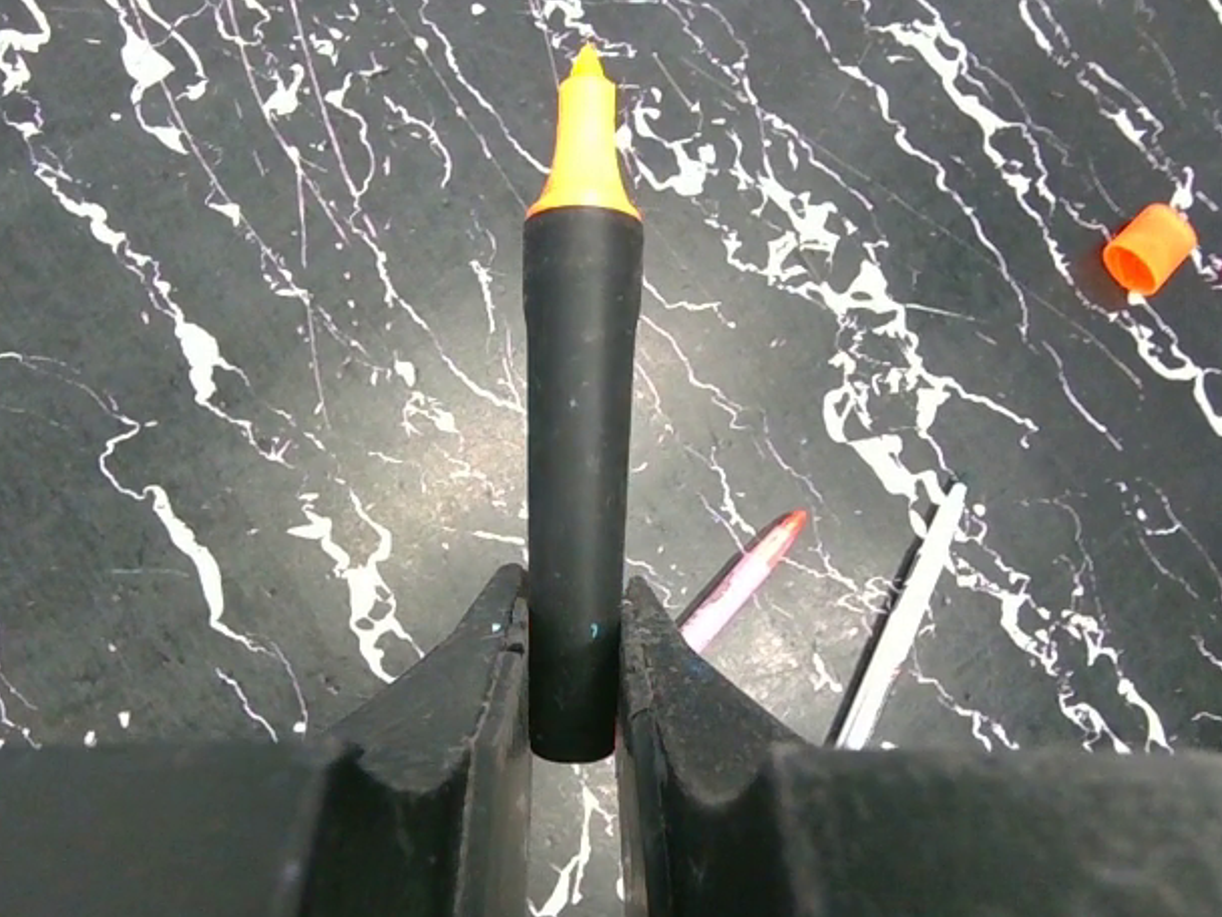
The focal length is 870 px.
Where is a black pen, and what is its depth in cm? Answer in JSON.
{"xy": [581, 441], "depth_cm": 11.4}
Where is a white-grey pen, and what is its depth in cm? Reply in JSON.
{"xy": [903, 618], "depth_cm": 31.7}
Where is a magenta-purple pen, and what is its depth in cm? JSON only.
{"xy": [742, 580], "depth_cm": 30.6}
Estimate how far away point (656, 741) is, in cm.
8.0
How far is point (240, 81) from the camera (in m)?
0.308
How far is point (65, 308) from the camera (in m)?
0.286
